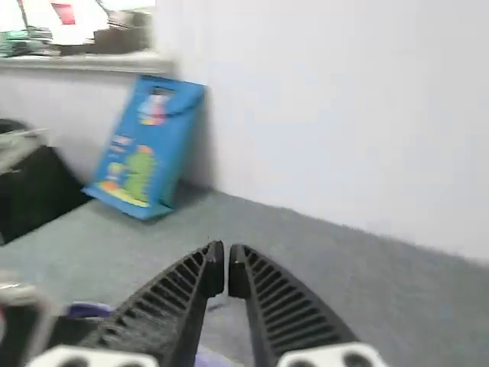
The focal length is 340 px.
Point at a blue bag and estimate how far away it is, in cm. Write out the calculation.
Pixel: (146, 146)
Opposite edges: (122, 211), (184, 81)
Span in the image = √((184 − 122)² + (211 − 81)²) = 144 px
Real span ≈ 26.1 cm
Depth = focal length × real span ÷ span in the image = 340 × 26.1 ÷ 144 = 61.6 cm
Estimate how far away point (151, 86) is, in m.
0.67
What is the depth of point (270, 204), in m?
0.64
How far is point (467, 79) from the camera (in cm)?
38.4
